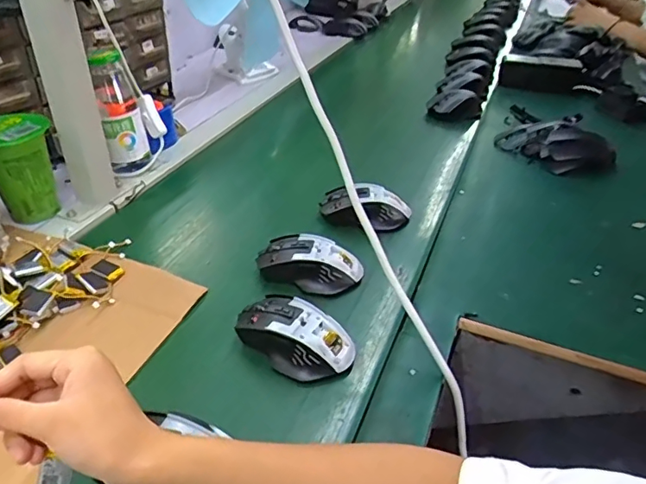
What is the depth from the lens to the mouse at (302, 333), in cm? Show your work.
Edge pixels: (248, 305), (343, 373)
Physical span parallel to the image plane ≈ 11.0 cm
Span in the image = √((343 − 248)² + (373 − 305)²) = 117 px
Focal length ≈ 520 px
Distance = focal length × physical span ÷ span in the image = 520 × 11.0 ÷ 117 = 48.9 cm
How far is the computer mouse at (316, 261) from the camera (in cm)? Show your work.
Edge pixels: (262, 250), (360, 281)
Physical span parallel to the image plane ≈ 11.5 cm
Span in the image = √((360 − 262)² + (281 − 250)²) = 103 px
Distance = focal length × physical span ÷ span in the image = 520 × 11.5 ÷ 103 = 58.1 cm
